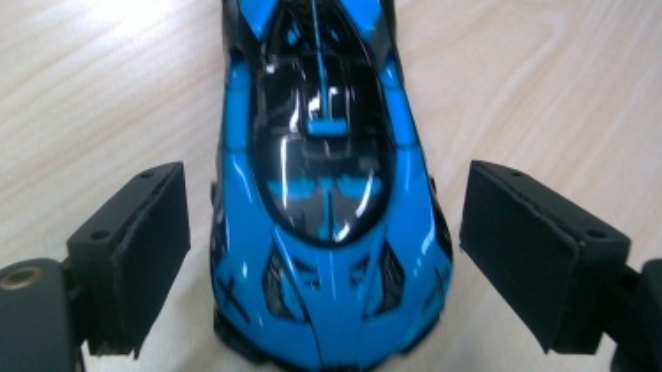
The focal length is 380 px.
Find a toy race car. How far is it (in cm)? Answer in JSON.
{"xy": [331, 244], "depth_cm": 10.4}
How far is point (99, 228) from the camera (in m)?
0.067
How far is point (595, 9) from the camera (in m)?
0.193
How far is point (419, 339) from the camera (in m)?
0.101
